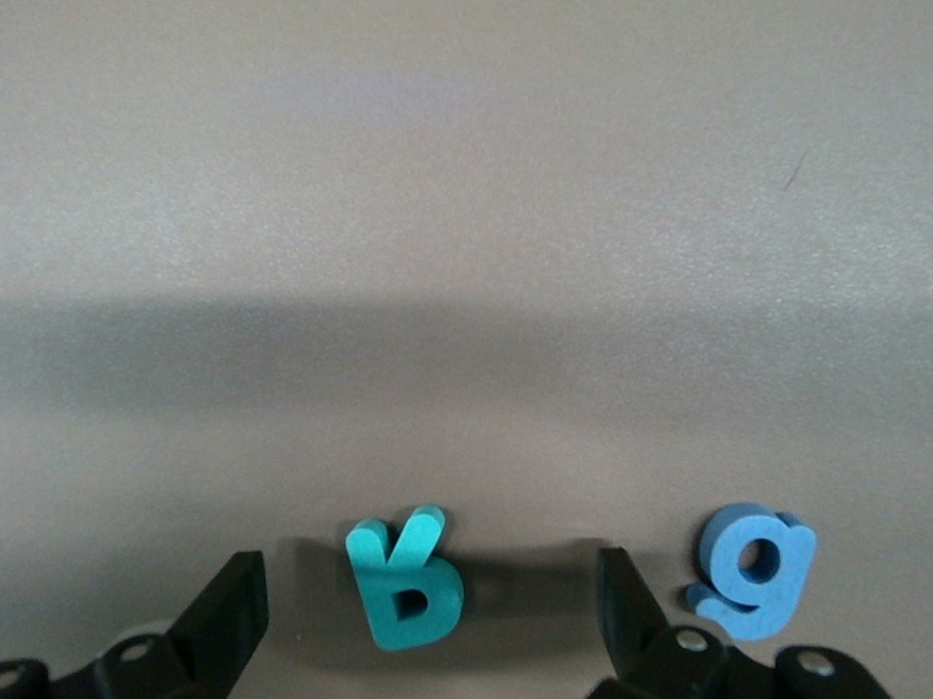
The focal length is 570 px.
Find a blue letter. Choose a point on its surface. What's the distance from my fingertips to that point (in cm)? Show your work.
Where the fingertips would meet: pixel (432, 557), depth: about 16.4 cm
Blue letter: pixel (410, 589), depth: about 14.6 cm
Forward = object depth - fingertip depth = 14.6 - 16.4 = -1.8 cm
Right of the fingertips: about -0.5 cm
Down from the fingertips: about 0.2 cm
Distance = sqrt(forward^2 + right^2 + down^2) = sqrt((-1.8)^2 + (-0.5)^2 + 0.2^2) = 1.9 cm
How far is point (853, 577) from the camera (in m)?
0.145
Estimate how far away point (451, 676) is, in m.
0.155
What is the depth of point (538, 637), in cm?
15.2
